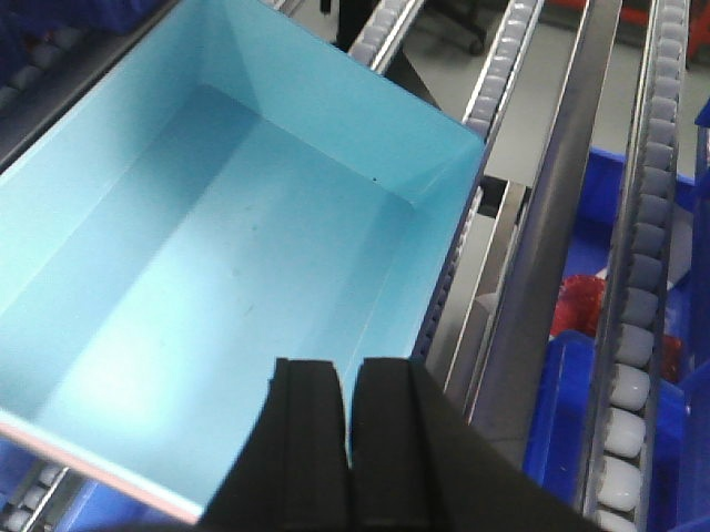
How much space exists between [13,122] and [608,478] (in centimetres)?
57.1

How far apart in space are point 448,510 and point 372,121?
403 mm

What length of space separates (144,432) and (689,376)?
0.360 metres

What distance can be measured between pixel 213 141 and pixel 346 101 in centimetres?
11.5

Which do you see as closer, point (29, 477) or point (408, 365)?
point (408, 365)

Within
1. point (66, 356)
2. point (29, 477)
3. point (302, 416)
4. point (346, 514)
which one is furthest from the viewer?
point (29, 477)

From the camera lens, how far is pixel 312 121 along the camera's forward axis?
46.8cm

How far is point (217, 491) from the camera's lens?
7.4cm

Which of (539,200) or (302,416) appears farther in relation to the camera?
(539,200)

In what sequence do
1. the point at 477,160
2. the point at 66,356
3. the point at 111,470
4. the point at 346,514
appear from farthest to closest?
1. the point at 477,160
2. the point at 66,356
3. the point at 111,470
4. the point at 346,514

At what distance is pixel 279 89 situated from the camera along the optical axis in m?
0.457

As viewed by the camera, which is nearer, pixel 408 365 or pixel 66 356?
pixel 408 365

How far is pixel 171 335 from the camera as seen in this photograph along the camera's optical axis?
371mm

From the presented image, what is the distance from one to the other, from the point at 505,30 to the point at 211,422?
0.575 m

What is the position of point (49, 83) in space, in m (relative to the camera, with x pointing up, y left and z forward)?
(0.165, 0.305, 0.552)

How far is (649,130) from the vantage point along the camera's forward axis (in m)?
0.582

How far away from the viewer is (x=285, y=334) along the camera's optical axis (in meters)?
0.398

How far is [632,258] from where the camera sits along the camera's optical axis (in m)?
0.480

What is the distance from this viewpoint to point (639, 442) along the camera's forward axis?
0.386m

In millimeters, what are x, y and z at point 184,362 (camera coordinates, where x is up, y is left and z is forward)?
(-77, 113, 366)

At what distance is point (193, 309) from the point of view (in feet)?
1.262

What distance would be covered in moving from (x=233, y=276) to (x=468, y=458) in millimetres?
342

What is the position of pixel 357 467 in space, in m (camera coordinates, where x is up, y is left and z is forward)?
(-0.034, -0.001, 0.084)
